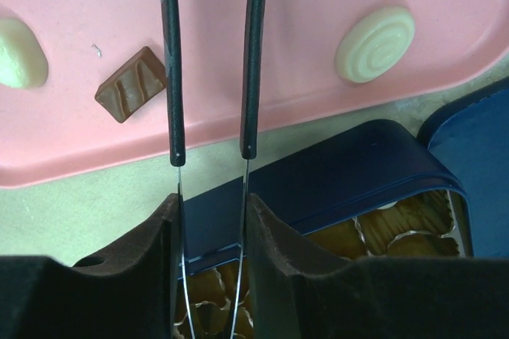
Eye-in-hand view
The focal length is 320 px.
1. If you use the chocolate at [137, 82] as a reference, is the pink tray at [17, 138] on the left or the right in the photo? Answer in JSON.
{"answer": "left"}
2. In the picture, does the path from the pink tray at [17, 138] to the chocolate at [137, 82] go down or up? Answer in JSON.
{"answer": "up"}
